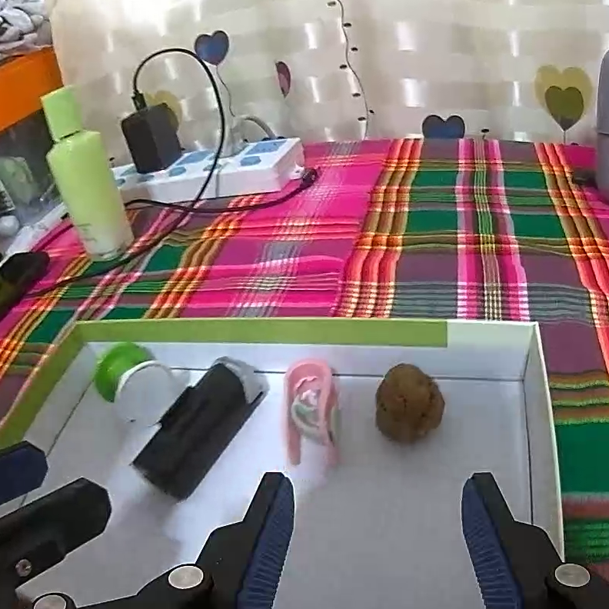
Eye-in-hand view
How wide is the brown wrinkled walnut at (408, 397), for grasping purposes in inches? Number only. -> 1.1
Find the distance between the brown wrinkled walnut at (408, 397) and the camera. [inches] Number only. -> 7.0
